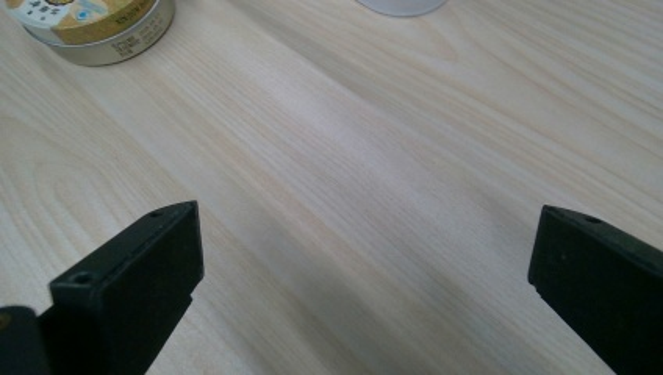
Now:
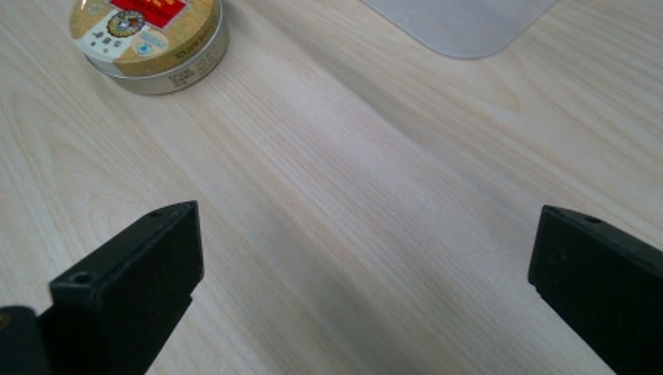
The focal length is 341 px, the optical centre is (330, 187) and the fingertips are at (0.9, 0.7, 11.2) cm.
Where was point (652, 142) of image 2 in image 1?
[581, 84]
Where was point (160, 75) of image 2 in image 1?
[102, 42]
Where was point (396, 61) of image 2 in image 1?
[339, 22]
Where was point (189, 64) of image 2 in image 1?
[133, 31]
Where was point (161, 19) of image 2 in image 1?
out of view
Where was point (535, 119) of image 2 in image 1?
[472, 68]
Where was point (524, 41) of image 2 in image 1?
out of view
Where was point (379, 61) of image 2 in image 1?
[322, 23]
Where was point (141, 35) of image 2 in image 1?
[80, 2]
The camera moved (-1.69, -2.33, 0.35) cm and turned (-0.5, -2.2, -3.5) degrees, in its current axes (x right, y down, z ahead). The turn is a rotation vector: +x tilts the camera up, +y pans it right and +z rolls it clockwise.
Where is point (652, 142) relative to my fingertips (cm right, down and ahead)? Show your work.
Match in image 1: (581, 84)
Lens distortion: small
Corrected for the turn = (581, 84) rotated by (0.5, 2.2, 3.5) degrees = (609, 94)
Parallax in y = 94 - 142 = -48 px
Pixels from centre = 94 - 187 = -93 px
Depth = (focal length * move down - pixels from centre * move ahead) / parallax = (341 * (-2.33) - (-93) * 0.35) / (-48) = (-794.53 - (-32.55)) / (-48) = -761.98 / (-48) = 15.9 cm
Right of the camera = (x - centre x) * depth / focal length = (652 - 330) * 15.9 / 341 = 15.0 cm
Down from the camera = (y - centre y) * depth / focal length = (142 - 187) * 15.9 / 341 = -2.1 cm
Offset = (right, down, depth) - fingertips = (15.0, -2.1, 15.9) - (0.9, 0.7, 11.2) = (14.1, -2.8, 4.7) cm
If I closed now, would that point be between the fingertips? no
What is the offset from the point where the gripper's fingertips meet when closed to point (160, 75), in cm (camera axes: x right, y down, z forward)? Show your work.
Match in image 1: (102, 42)
Lens distortion: small
Corrected for the turn = (102, 42) rotated by (0.5, 2.2, 3.5) degrees = (129, 29)
Parallax in y = 29 - 75 = -46 px
Pixels from centre = 29 - 187 = -158 px
Depth = (focal length * move down - pixels from centre * move ahead) / parallax = (341 * (-2.33) - (-158) * 0.35) / (-46) = (-794.53 - (-55.3)) / (-46) = -739.23 / (-46) = 16.1 cm
Right of the camera = (x - centre x) * depth / focal length = (160 - 330) * 16.1 / 341 = -8.0 cm
Down from the camera = (y - centre y) * depth / focal length = (75 - 187) * 16.1 / 341 = -5.3 cm
Offset = (right, down, depth) - fingertips = (-8.0, -5.3, 16.1) - (0.9, 0.7, 11.2) = (-8.9, -6.0, 4.9) cm
If I closed now, would that point be between the fingertips? no
